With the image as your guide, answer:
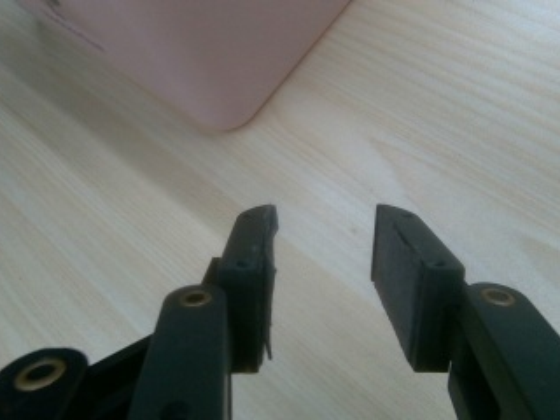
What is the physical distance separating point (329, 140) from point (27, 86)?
21.0 cm

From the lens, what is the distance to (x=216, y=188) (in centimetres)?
20.6

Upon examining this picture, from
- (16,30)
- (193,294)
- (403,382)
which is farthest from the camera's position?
(16,30)

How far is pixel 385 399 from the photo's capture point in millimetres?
158

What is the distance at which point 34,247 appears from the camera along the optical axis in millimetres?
217

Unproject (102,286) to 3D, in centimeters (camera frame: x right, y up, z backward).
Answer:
(-9.3, -4.0, -20.1)

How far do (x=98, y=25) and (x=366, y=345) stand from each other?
185 mm

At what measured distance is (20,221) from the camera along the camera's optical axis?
224 mm

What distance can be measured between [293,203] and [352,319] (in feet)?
0.207

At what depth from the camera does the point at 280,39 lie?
0.193 metres

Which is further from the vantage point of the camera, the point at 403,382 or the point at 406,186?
the point at 406,186

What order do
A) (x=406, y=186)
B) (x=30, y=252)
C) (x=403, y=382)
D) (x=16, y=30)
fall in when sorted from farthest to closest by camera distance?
1. (x=16, y=30)
2. (x=30, y=252)
3. (x=406, y=186)
4. (x=403, y=382)

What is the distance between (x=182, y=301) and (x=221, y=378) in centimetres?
2.0

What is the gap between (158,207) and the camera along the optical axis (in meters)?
0.209

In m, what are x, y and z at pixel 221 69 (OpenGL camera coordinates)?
(-0.027, 0.064, -0.173)

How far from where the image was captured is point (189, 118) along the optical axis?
224 mm

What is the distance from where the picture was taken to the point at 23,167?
0.237 metres

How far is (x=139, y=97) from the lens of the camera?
237mm

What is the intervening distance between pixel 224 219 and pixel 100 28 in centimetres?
10.5

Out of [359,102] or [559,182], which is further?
[359,102]

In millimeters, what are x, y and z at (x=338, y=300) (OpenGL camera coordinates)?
(27, -42, -175)

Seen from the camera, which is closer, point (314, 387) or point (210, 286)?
point (210, 286)

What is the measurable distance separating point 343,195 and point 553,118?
0.362 ft
